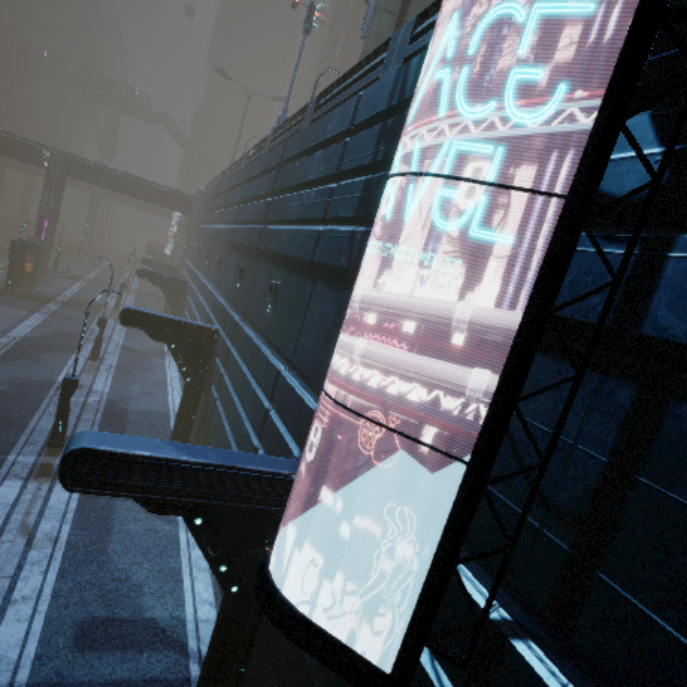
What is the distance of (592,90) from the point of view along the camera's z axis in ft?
14.1

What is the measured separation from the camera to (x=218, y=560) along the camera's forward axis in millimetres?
7748

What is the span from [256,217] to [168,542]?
1093cm

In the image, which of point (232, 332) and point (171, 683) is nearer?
point (171, 683)

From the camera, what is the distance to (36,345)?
83.8 feet

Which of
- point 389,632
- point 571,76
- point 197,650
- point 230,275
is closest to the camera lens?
point 571,76

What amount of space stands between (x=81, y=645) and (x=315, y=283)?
28.0 feet

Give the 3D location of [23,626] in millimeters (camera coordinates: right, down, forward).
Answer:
(-6222, 5492, 8908)

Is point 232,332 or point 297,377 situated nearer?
point 297,377

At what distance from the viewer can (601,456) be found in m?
3.63

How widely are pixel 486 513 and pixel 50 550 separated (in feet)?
36.7

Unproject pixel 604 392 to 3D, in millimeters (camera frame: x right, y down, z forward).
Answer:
(1998, 378, 3736)

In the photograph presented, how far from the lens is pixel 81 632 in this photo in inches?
362

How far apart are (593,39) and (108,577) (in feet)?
42.7

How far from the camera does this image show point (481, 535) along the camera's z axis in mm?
4482

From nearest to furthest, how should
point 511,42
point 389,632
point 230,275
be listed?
point 389,632
point 511,42
point 230,275

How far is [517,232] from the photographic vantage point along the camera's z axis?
4.87 meters

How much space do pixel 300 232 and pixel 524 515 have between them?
904 centimetres

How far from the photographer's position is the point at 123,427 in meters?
18.9

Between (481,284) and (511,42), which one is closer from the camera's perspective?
(481,284)

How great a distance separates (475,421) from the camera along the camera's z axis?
492 centimetres

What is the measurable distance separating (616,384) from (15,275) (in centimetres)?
4483

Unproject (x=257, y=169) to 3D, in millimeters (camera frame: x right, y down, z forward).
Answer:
(-3428, -6850, 18980)
